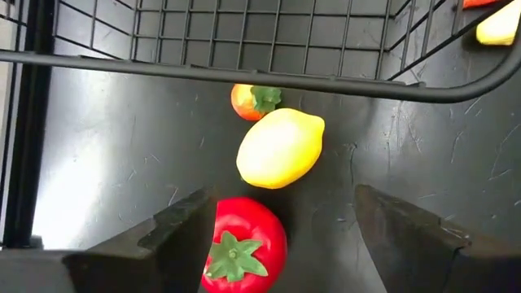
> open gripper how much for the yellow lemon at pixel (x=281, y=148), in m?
0.053
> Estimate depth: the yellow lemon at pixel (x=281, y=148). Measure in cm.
17.4
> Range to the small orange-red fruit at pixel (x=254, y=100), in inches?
7.5
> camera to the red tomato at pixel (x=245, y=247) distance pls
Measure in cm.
16.5
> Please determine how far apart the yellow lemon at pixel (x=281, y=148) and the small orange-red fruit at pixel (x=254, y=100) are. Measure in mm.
43
